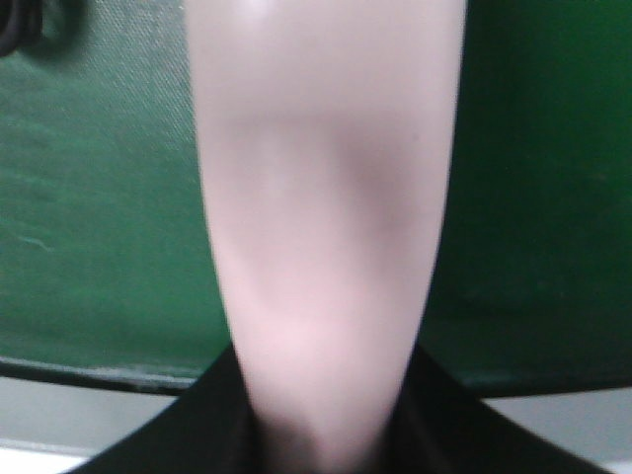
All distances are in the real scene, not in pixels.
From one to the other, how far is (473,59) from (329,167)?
0.111 metres

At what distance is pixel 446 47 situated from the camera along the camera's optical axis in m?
0.073

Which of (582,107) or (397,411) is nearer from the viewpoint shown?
(397,411)

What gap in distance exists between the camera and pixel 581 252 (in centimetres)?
18.4

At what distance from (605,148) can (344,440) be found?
0.143 m

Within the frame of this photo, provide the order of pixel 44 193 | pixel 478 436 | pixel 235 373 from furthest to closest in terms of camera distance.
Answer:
pixel 44 193
pixel 235 373
pixel 478 436

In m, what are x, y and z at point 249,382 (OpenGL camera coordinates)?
(-0.012, -0.028, -0.084)

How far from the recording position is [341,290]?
7.6 cm

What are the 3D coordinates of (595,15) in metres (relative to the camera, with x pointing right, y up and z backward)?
(0.088, 0.065, -0.154)

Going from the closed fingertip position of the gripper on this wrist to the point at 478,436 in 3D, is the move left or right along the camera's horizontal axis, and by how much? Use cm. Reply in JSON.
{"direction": "right", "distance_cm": 2.2}

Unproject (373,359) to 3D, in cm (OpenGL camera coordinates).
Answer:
(1.1, -2.7, -9.6)

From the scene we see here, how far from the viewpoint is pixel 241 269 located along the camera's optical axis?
3.14 inches

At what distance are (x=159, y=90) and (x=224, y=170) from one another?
0.346 ft

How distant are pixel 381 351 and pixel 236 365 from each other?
27mm

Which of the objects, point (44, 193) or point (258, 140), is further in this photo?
point (44, 193)

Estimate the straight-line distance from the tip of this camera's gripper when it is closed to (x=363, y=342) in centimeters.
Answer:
3.6

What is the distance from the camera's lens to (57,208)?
0.183 metres

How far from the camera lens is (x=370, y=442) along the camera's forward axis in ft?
0.311

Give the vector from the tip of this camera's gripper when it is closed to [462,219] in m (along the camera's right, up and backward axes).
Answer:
(0.054, 0.031, -0.061)

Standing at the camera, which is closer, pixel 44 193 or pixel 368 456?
pixel 368 456

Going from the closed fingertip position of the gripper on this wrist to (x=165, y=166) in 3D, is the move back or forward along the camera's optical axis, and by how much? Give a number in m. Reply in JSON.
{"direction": "forward", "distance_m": 0.057}

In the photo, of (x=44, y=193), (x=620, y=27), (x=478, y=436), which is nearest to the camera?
(x=478, y=436)

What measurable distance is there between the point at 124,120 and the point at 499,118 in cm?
12.9

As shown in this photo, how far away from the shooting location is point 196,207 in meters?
0.179

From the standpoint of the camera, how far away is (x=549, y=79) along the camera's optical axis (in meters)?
0.161

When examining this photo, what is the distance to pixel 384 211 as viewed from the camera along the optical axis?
0.075 metres

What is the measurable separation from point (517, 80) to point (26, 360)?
20.8 centimetres
